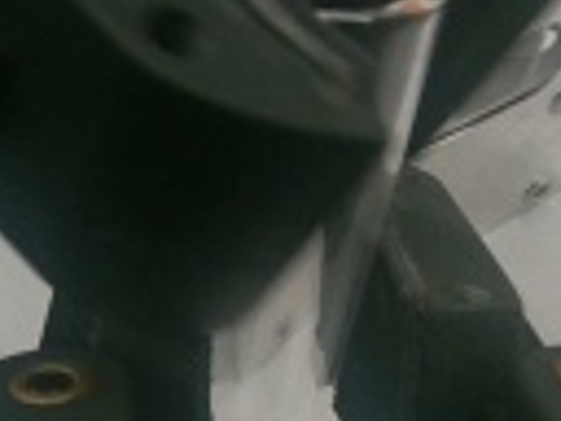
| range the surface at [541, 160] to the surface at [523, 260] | 24mm |
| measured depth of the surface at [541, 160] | 222mm |
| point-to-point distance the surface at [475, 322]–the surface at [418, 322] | 5mm |
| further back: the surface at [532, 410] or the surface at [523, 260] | the surface at [523, 260] |
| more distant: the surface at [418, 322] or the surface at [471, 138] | the surface at [471, 138] |
